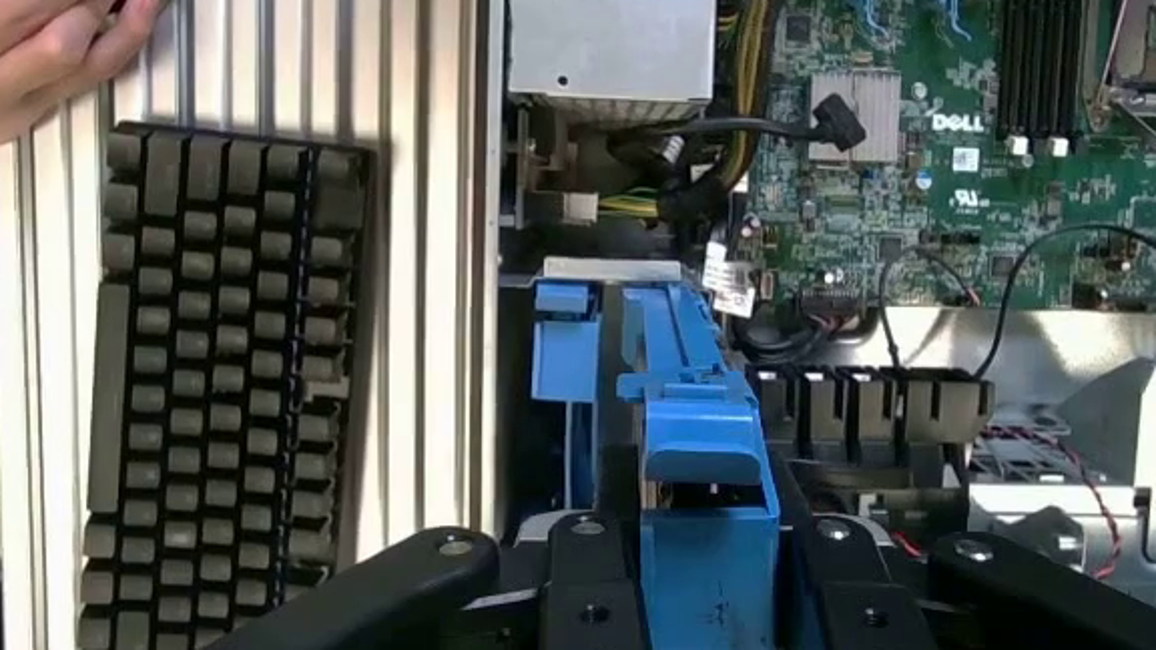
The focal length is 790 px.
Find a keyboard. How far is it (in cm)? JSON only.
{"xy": [233, 358], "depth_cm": 38.5}
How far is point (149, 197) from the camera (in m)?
0.375
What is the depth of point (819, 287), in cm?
40.2
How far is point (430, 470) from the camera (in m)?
0.419
